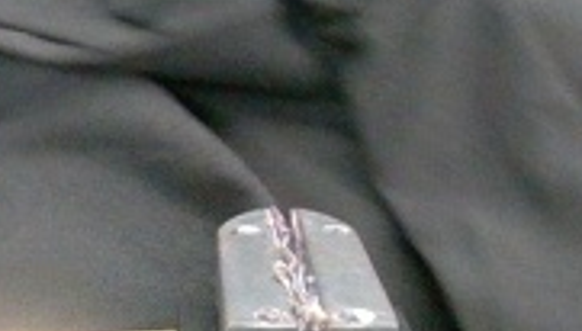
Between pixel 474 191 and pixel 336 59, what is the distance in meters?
0.047

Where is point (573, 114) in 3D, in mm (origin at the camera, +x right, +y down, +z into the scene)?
(67, -12, 176)

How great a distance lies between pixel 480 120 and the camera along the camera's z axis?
17.7 centimetres

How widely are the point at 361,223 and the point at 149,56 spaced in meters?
0.066

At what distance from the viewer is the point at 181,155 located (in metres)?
0.164

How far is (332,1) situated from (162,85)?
0.047 meters

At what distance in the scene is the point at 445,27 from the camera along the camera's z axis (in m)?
0.185

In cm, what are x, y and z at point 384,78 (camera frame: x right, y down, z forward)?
(2.2, -2.1, 17.9)

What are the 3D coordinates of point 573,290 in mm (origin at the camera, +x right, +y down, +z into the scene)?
(60, 27, 154)

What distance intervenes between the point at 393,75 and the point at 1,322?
0.110 metres

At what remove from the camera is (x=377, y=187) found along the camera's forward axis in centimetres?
17.0

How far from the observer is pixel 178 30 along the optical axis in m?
0.174

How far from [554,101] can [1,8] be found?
138mm

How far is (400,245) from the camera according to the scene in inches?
6.49

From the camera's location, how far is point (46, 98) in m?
0.169

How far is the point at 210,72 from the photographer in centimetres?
17.5

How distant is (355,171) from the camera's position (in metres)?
0.173
